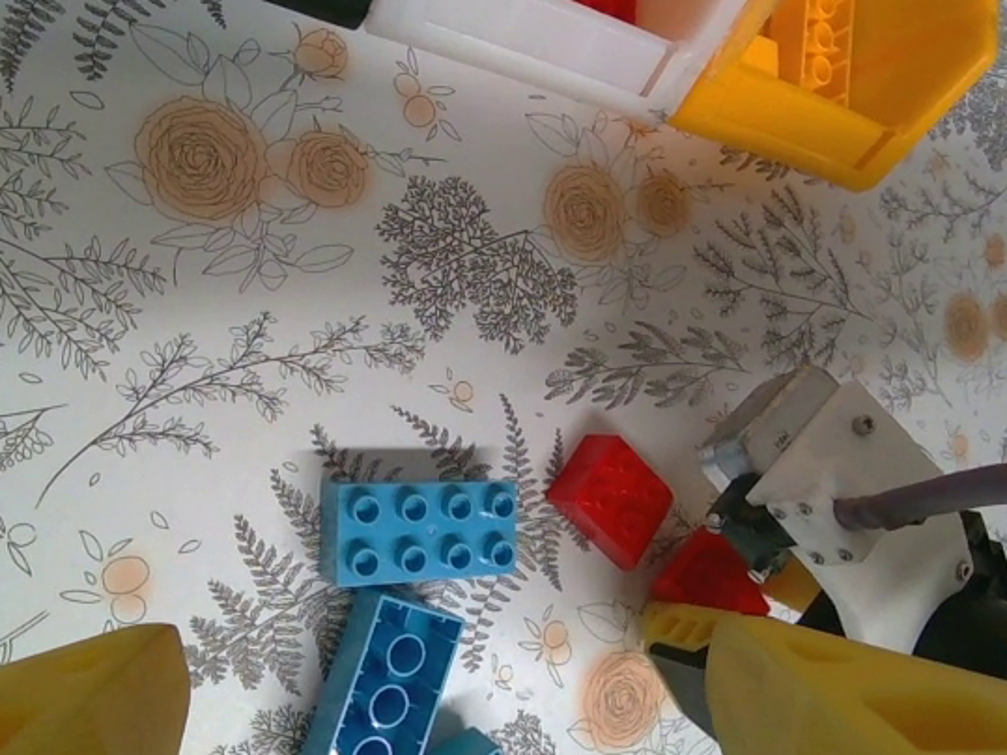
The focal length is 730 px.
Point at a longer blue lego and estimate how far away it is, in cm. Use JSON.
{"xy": [376, 711], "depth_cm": 22.8}
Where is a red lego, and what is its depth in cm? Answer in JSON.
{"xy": [608, 492], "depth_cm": 26.6}
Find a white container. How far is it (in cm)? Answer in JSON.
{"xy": [441, 2], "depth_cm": 22.3}
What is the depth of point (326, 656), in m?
0.239
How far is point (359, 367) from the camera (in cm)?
24.8
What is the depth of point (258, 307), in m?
0.235
